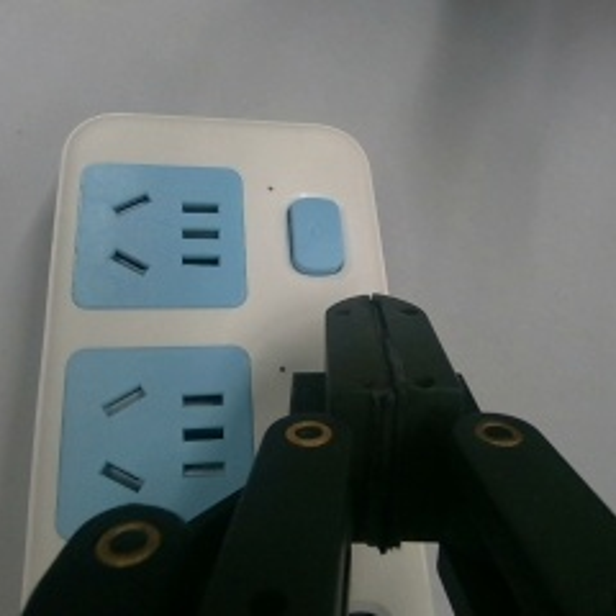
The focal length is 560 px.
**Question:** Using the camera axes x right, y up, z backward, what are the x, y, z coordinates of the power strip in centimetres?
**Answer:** (-2.2, 1.9, -12.0)

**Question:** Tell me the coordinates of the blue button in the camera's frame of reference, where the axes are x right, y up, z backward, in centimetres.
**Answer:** (0.0, 1.6, -12.2)

